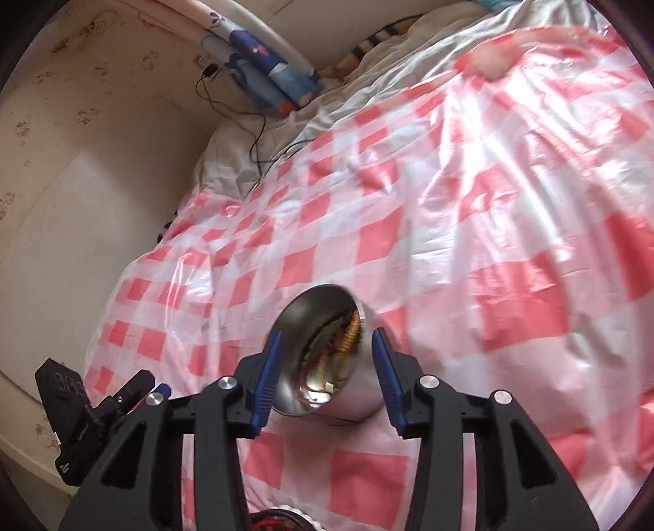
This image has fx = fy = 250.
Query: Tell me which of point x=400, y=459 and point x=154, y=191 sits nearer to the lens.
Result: point x=400, y=459
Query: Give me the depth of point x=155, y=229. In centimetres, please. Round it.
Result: 73
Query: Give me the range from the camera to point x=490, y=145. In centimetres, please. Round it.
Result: 19
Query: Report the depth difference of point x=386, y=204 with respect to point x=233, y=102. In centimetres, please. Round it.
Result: -52
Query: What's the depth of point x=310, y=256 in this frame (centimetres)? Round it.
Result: 30
